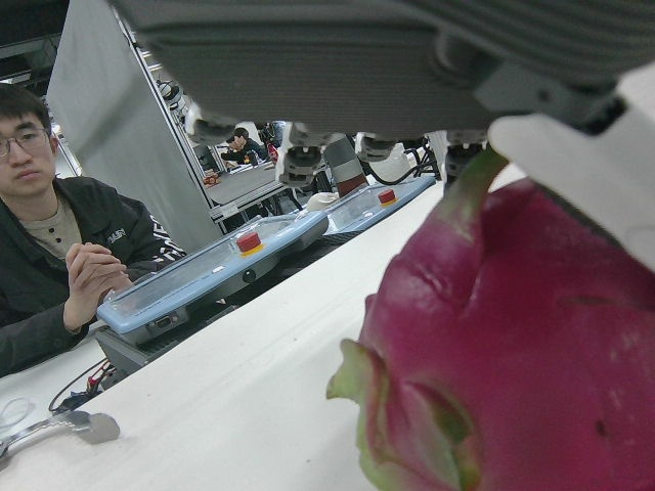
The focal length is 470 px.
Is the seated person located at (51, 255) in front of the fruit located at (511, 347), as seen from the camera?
No
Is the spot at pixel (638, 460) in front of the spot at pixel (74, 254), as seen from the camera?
Yes
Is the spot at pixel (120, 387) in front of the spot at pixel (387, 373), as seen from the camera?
No
